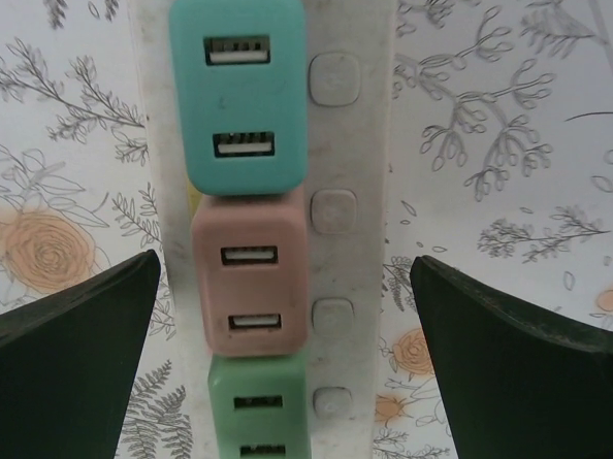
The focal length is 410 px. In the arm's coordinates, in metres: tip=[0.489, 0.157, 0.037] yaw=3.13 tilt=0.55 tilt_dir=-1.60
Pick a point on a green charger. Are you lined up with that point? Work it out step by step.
Green charger: pixel (256, 407)
Where the gripper would land: (284, 261)
Offset right in the picture ≈ -0.007 m
Offset up in the picture ≈ -0.017 m
Picture right, in the arm's axes = (cos(yaw), sin(yaw)) = (cos(3.13), sin(3.13)) = (-1.000, 0.012)
Picture up, in the arm's axes = (-sin(yaw), cos(yaw)) = (-0.012, -1.000)
Move = offset right × picture right + offset up × picture up = -0.007 × (-1.000, 0.012) + (-0.017) × (-0.012, -1.000) = (0.007, 0.017) m
Target = tip + move = (0.489, 0.157) + (0.007, 0.017) = (0.496, 0.174) m
Distance to move = √(0.007² + 0.017²) = 0.018 m
Lined up (within 0.02 m)? 0.018 < 0.02, so yes
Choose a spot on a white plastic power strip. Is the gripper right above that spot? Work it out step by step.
White plastic power strip: pixel (354, 119)
Where the gripper would land: (284, 261)
Offset right in the picture ≈ 0.022 m
Offset up in the picture ≈ 0.052 m
Picture right, in the arm's axes = (cos(yaw), sin(yaw)) = (cos(3.13), sin(3.13)) = (-1.000, 0.012)
Picture up, in the arm's axes = (-sin(yaw), cos(yaw)) = (-0.012, -1.000)
Move = offset right × picture right + offset up × picture up = 0.022 × (-1.000, 0.012) + 0.052 × (-0.012, -1.000) = (-0.023, -0.052) m
Target = tip + move = (0.489, 0.157) + (-0.023, -0.052) = (0.466, 0.105) m
Distance to move = √((-0.023)² + (-0.052)²) = 0.057 m
Lined up (within 0.02 m)? 0.057 ≥ 0.02, so no
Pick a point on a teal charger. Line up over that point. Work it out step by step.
Teal charger: pixel (237, 88)
Where the gripper would land: (284, 261)
Offset right in the picture ≈ -0.009 m
Offset up in the picture ≈ 0.063 m
Picture right, in the arm's axes = (cos(yaw), sin(yaw)) = (cos(3.13), sin(3.13)) = (-1.000, 0.012)
Picture up, in the arm's axes = (-sin(yaw), cos(yaw)) = (-0.012, -1.000)
Move = offset right × picture right + offset up × picture up = -0.009 × (-1.000, 0.012) + 0.063 × (-0.012, -1.000) = (0.008, -0.063) m
Target = tip + move = (0.489, 0.157) + (0.008, -0.063) = (0.497, 0.094) m
Distance to move = √(0.008² + (-0.063)²) = 0.064 m
Lined up before moving (within 0.02 m)? 0.064 ≥ 0.02, so no
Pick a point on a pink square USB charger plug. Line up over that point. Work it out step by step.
Pink square USB charger plug: pixel (251, 284)
Where the gripper would land: (284, 261)
Offset right in the picture ≈ -0.007 m
Offset up in the picture ≈ 0.020 m, after correcting for the viewing angle (in raw pixels, the point is below the landing spot)
Picture right, in the arm's axes = (cos(yaw), sin(yaw)) = (cos(3.13), sin(3.13)) = (-1.000, 0.012)
Picture up, in the arm's axes = (-sin(yaw), cos(yaw)) = (-0.012, -1.000)
Move = offset right × picture right + offset up × picture up = -0.007 × (-1.000, 0.012) + 0.020 × (-0.012, -1.000) = (0.007, -0.020) m
Target = tip + move = (0.489, 0.157) + (0.007, -0.020) = (0.496, 0.137) m
Distance to move = √(0.007² + (-0.020)²) = 0.021 m
Lined up before moving (within 0.02 m)? 0.021 ≥ 0.02, so no
